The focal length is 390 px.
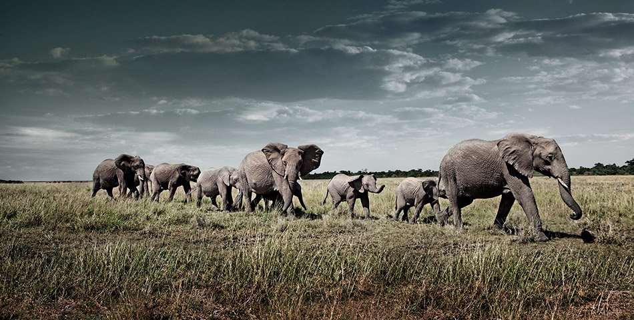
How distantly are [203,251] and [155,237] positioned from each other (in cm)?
230

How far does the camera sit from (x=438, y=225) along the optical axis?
12641 mm

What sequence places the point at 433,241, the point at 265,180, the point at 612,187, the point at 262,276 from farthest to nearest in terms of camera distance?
1. the point at 612,187
2. the point at 265,180
3. the point at 433,241
4. the point at 262,276

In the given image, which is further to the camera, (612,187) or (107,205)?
(612,187)

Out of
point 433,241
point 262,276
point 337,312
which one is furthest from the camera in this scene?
point 433,241

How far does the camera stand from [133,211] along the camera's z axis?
497 inches

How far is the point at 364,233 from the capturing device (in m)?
10.8

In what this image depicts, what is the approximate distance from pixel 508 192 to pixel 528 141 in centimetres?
156

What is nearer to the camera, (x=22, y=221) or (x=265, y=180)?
(x=22, y=221)

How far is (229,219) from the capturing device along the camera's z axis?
13.0 metres

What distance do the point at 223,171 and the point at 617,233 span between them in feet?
47.6

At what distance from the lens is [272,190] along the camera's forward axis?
14711mm

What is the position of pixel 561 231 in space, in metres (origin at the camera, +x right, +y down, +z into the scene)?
(7.70, 2.24, 12.32)

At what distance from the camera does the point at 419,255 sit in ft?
27.0

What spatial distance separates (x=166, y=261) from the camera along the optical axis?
7.20 metres

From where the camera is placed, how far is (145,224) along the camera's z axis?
36.9ft

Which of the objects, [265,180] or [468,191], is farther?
[265,180]

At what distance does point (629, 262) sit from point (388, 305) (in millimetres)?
6032

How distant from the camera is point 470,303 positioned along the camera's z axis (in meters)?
5.63

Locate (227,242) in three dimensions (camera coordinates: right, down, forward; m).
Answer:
(-2.16, 1.99, 9.47)

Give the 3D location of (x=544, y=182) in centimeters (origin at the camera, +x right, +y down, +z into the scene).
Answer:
(2172, 213, 3731)

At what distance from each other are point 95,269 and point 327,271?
12.9 ft

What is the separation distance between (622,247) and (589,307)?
5.39 metres
